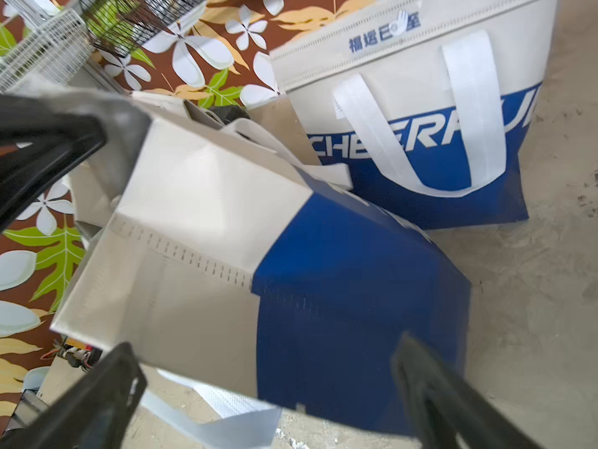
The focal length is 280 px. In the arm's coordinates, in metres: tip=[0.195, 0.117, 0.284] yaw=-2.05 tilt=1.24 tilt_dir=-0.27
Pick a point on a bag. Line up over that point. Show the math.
Bag: pixel (300, 285)
Spot straight below the gripper: (352, 396)
Offset right in the image ≈ -0.008 m
Offset up in the image ≈ 0.043 m
Image right, in the arm's axes = (cos(yaw), sin(yaw)) = (cos(-2.05), sin(-2.05)) = (-0.461, -0.887)
Image up, in the arm's axes = (-sin(yaw), cos(yaw)) = (0.887, -0.461)
Move = offset right × image right + offset up × image up = -0.008 × (-0.461, -0.887) + 0.043 × (0.887, -0.461) = (0.042, -0.013) m
Target = tip + move = (0.195, 0.117) + (0.042, -0.013) = (0.237, 0.104) m
Distance to move = √(0.042² + (-0.013)²) = 0.044 m
Lined up already (within 0.02 m)? 0.044 ≥ 0.02, so no
